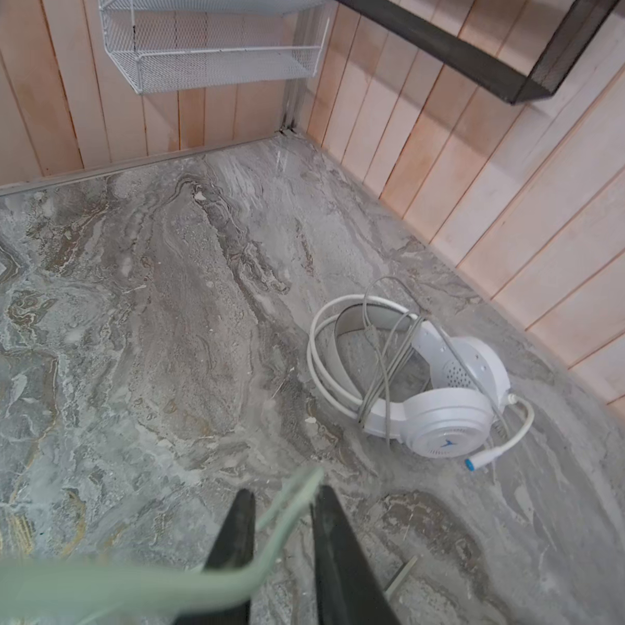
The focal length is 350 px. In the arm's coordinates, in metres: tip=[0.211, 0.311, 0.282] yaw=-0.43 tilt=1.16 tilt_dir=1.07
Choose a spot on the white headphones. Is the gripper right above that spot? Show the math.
White headphones: at (441, 422)
Where the gripper would land: (225, 580)
Error right in the image ≈ 0.192 m
Error up in the image ≈ 0.110 m
Image right, in the arm's axes = (cos(yaw), sin(yaw)) = (cos(-0.43), sin(-0.43)) = (0.909, -0.417)
Image up, in the arm's axes = (-sin(yaw), cos(yaw)) = (0.417, 0.909)
Move = error right × image right + error up × image up = 0.192 × (0.909, -0.417) + 0.110 × (0.417, 0.909) = (0.220, 0.020) m
Goal = tip + move = (0.211, 0.311) + (0.220, 0.020) = (0.431, 0.331) m
Distance to move = √(0.220² + 0.020²) = 0.221 m
Lined up (within 0.02 m)? 0.221 ≥ 0.02, so no
